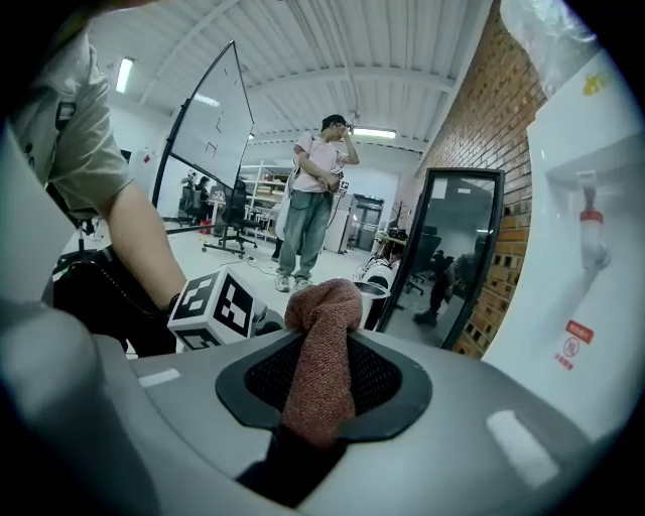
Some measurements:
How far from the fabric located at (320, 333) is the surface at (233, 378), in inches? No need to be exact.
Approx. 2 inches
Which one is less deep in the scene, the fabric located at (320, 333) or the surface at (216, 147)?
The fabric located at (320, 333)
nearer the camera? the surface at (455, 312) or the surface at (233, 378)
The surface at (233, 378)
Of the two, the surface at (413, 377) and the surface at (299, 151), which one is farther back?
The surface at (299, 151)
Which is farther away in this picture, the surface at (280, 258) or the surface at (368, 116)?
The surface at (368, 116)
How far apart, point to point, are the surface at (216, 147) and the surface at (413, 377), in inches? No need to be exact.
Approx. 62 inches
